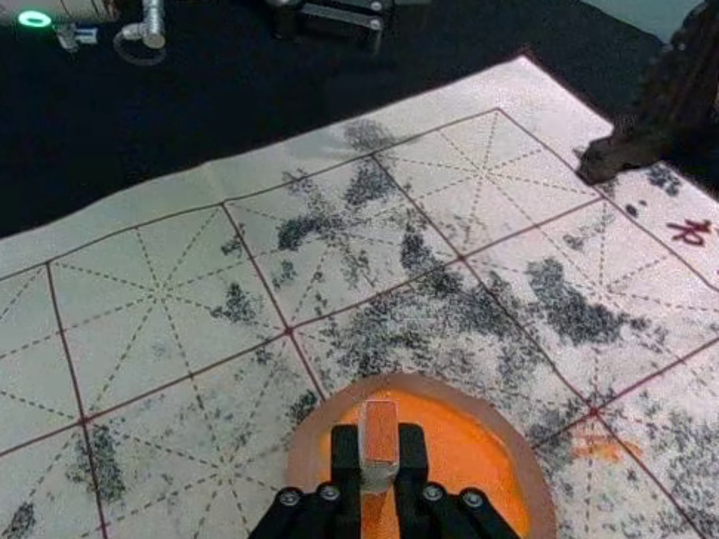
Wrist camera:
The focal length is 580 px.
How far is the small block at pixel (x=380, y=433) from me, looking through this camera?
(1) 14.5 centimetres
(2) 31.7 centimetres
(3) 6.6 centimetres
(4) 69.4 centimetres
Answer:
(1)
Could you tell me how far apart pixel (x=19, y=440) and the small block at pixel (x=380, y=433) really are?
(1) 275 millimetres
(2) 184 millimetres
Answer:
(2)
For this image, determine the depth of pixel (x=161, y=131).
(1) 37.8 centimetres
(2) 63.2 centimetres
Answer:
(1)
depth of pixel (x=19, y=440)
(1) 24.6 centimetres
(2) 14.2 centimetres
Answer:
(1)
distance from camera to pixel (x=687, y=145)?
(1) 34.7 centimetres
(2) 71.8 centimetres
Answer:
(1)
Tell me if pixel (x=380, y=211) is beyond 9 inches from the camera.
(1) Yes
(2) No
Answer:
(1)
